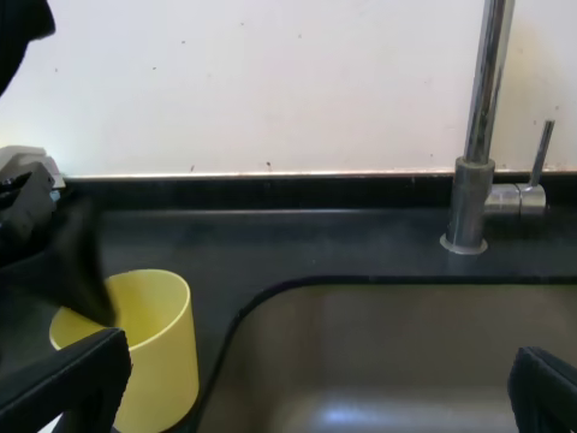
Seen from the wrist camera, the yellow cup is offset from the fingertips by 4.7 in to the left.
The horizontal offset in the image from the tool tip to the faucet is 6.1 in to the right.
